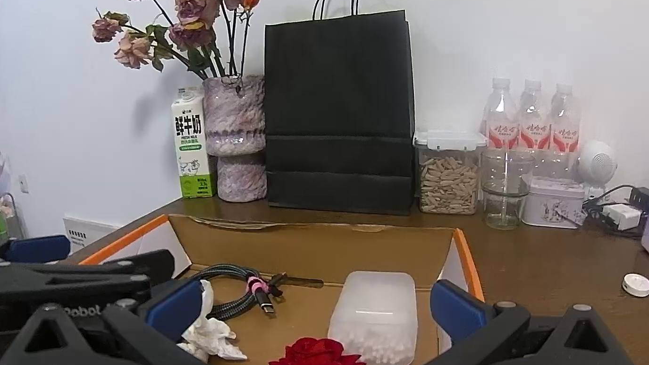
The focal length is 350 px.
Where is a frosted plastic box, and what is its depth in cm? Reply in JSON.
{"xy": [376, 318], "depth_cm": 24.4}
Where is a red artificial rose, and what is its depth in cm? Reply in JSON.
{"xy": [315, 358], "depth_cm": 20.9}
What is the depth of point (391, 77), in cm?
51.3
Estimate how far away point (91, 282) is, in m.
0.120
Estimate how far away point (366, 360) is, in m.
0.233
